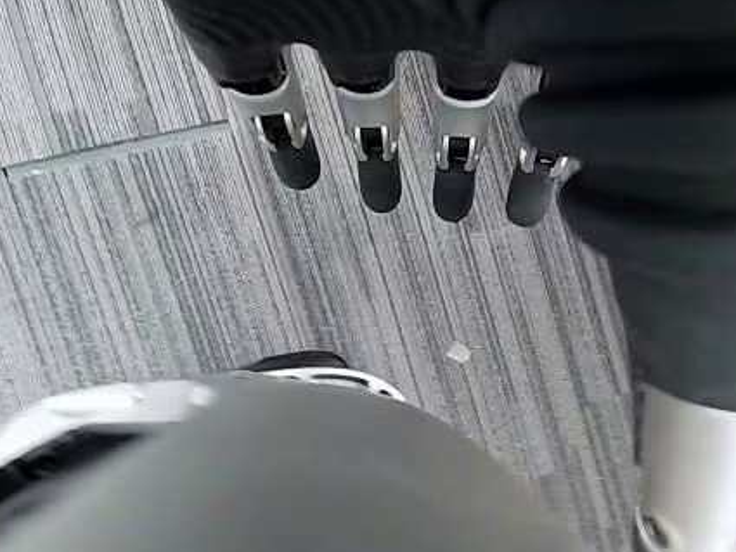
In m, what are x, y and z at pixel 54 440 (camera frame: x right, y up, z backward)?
(-0.065, -0.035, -0.115)

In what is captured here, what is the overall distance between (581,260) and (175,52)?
503 millimetres

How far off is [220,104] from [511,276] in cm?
37.1

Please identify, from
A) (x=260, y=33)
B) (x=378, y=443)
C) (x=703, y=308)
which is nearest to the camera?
(x=703, y=308)

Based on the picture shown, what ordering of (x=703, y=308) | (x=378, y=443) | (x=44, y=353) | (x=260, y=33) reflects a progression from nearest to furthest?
(x=703, y=308) < (x=260, y=33) < (x=378, y=443) < (x=44, y=353)

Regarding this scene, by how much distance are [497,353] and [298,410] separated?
1.738 feet

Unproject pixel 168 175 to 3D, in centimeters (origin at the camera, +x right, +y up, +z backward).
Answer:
(-20.7, 10.2, -60.8)

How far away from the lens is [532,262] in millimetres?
638

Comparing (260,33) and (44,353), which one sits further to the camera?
(44,353)

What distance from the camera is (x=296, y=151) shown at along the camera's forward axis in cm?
16.9

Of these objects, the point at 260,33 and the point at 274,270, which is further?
the point at 274,270

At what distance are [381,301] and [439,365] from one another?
0.325 feet

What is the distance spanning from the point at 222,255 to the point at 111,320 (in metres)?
0.130

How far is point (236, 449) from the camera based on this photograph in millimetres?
110

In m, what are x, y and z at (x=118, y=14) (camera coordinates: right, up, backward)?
(-0.254, 0.265, -0.623)

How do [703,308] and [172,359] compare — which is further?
[172,359]

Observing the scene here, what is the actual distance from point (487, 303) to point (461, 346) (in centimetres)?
6.0

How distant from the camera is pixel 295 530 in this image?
0.091 metres

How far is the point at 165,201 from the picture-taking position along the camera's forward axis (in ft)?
1.983

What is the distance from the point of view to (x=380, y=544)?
0.090m

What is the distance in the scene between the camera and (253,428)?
0.382 feet

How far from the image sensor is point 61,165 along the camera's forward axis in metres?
0.597

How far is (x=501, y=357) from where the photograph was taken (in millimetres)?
621
